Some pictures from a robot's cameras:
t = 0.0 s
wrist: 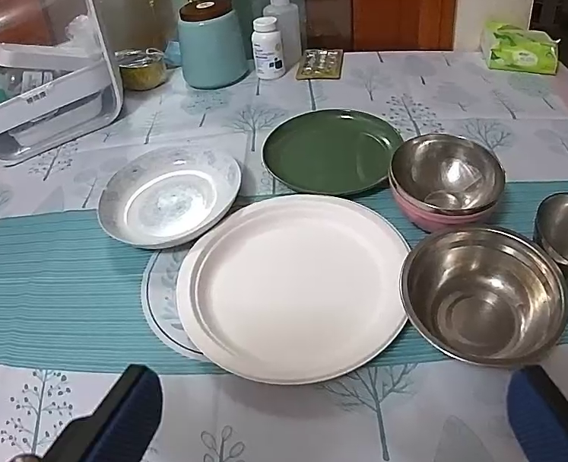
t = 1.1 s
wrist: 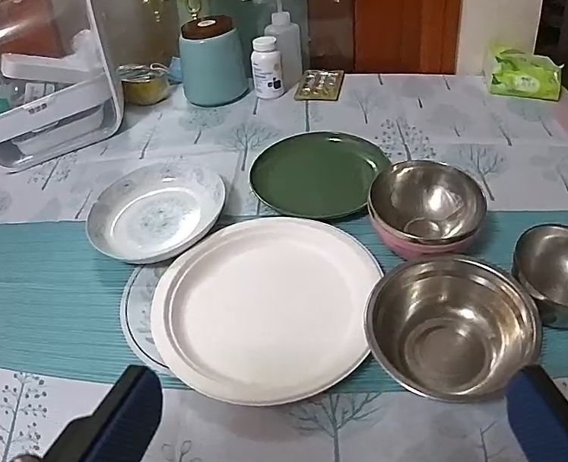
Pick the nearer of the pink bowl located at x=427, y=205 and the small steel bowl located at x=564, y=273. The nearer to the camera, of the pink bowl located at x=427, y=205 and the small steel bowl located at x=564, y=273, is the small steel bowl.
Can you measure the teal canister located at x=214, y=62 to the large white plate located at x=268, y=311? Between the teal canister located at x=214, y=62 and the large white plate located at x=268, y=311, the distance is 45.3 centimeters.
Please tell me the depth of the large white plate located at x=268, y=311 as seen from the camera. The estimated depth of the large white plate located at x=268, y=311 from the camera is 45.4 centimeters.
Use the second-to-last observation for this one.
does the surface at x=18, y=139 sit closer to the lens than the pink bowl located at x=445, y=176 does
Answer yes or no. No
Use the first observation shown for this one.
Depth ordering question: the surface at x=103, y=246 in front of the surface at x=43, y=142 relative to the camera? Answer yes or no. Yes
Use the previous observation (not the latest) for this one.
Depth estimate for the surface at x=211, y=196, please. The depth of the surface at x=211, y=196 is 55.1 centimeters.
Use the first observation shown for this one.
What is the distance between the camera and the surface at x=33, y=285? The surface at x=33, y=285 has a depth from the camera of 49.2 centimeters.
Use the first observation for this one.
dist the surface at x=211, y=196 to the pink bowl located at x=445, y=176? The distance separating the surface at x=211, y=196 and the pink bowl located at x=445, y=176 is roughly 27.1 centimeters.
